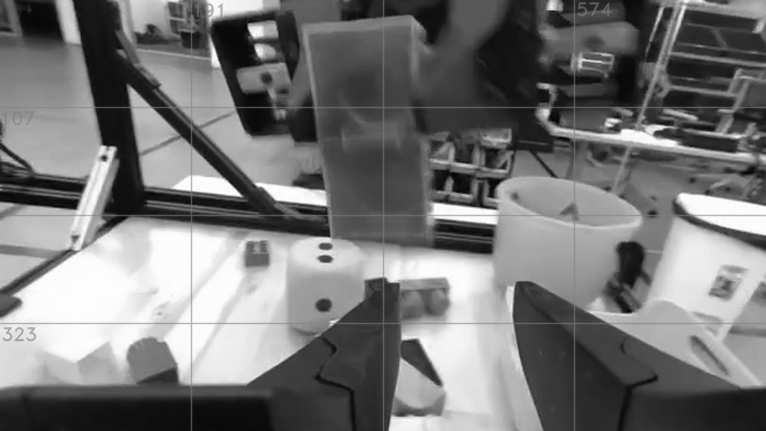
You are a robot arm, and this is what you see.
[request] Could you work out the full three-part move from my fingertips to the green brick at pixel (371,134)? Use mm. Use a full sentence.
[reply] The end effector reaches the green brick at pixel (371,134) with its fingertips after moving 24 millimetres left, 36 millimetres up and 36 millimetres forward.
